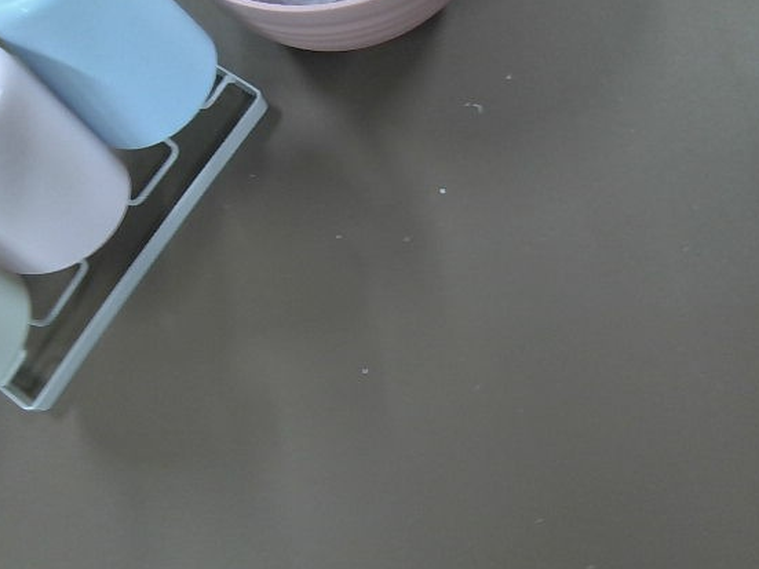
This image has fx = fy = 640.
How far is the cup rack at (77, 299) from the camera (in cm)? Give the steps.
Physical span ~ 22.6 cm
Opposite edges: (2, 391), (232, 73)
Span in pixels = sqrt((232 - 2)**2 + (391 - 73)**2) = 392 px
Distance from the camera = focal length * physical span / span in pixels = 640 * 22.6 / 392 = 36.9 cm
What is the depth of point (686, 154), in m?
0.34
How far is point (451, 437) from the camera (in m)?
0.33
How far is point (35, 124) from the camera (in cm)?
24.6
